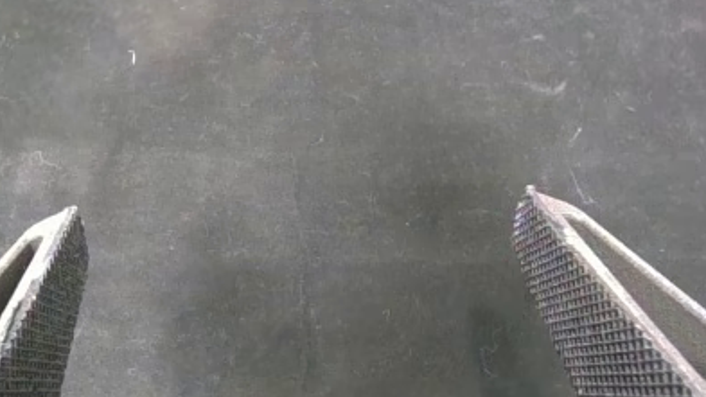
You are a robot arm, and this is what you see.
distance camera the spot at (31, 153)
Use mm. Digits only.
202
Along the viewing direction, how far away is the spot at (494, 157)? Use mm. Digits only.
232
depth of the spot at (694, 173)
Use mm. Digits only.
242
How much distance separates the camera from the spot at (90, 149)? Use mm. Digits only.
206
